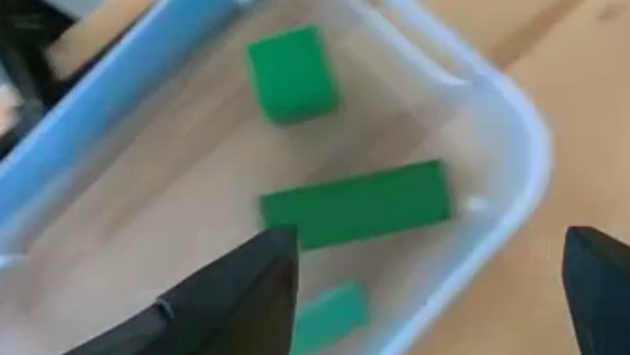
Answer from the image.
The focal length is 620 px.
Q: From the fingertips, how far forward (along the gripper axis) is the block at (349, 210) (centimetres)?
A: 12.9 centimetres
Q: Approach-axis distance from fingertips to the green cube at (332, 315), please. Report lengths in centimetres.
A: 12.1 centimetres
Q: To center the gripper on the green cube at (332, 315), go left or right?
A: left
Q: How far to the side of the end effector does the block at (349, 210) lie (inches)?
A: 1.0 inches left
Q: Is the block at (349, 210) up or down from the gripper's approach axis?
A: down
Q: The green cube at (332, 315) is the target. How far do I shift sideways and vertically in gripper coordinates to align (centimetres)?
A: 3.2 centimetres left; 9.7 centimetres down
